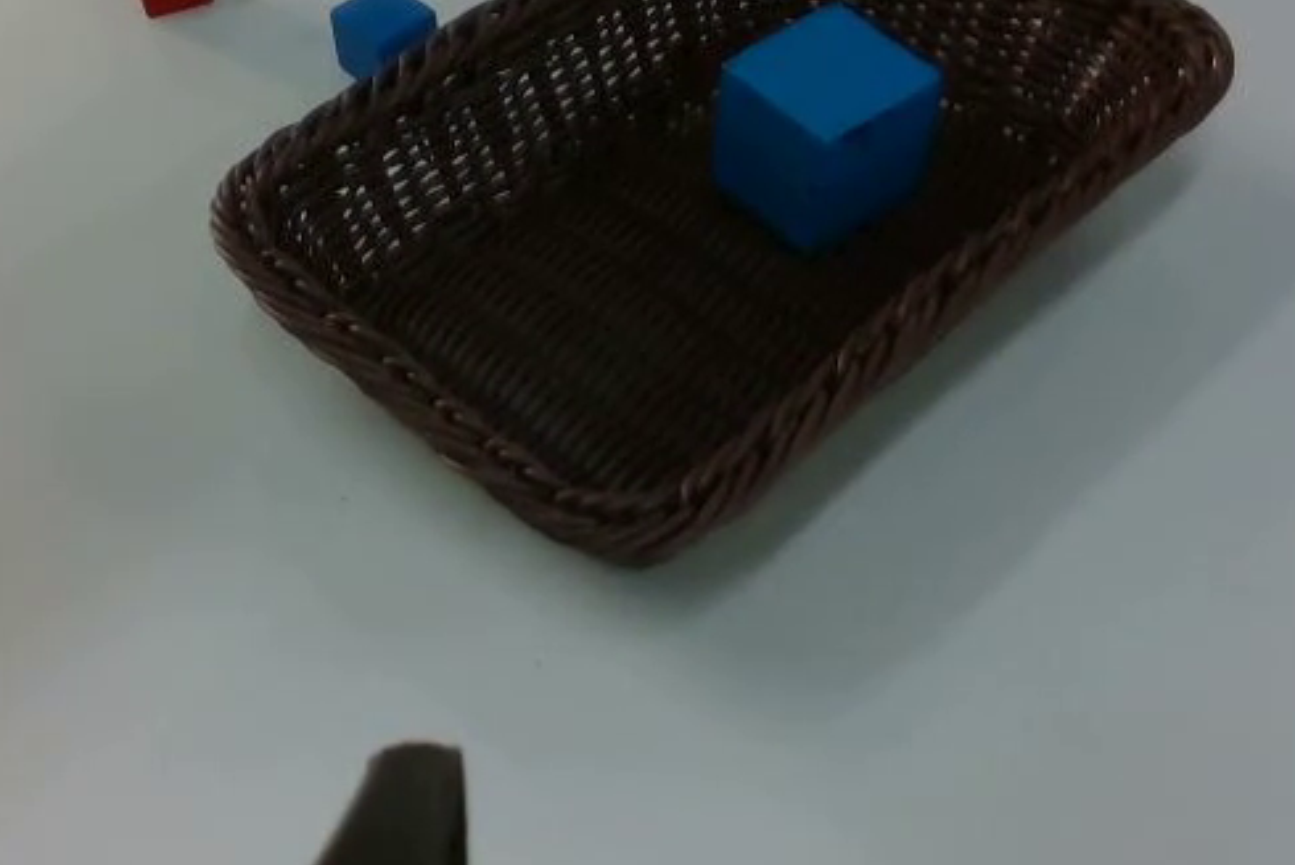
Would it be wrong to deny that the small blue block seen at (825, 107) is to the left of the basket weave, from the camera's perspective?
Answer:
no
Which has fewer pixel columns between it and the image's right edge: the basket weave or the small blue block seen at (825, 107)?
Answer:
the small blue block
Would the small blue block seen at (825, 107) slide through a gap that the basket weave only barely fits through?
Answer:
yes
